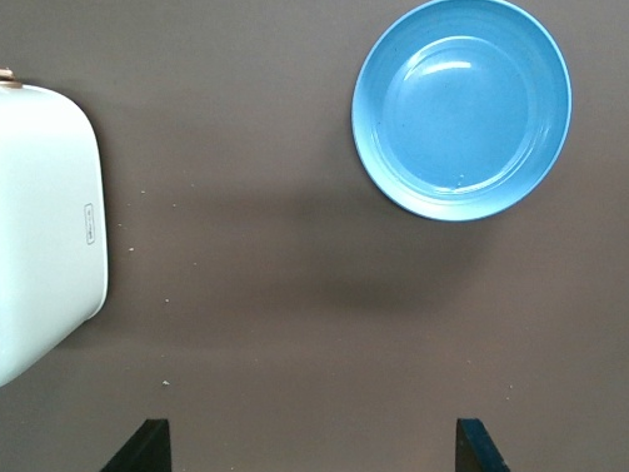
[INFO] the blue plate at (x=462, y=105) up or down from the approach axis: up
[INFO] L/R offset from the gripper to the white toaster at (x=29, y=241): 22.5 centimeters left
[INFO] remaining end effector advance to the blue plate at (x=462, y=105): 30.4 centimeters
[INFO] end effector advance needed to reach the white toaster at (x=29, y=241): 19.7 centimeters
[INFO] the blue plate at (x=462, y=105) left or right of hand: right
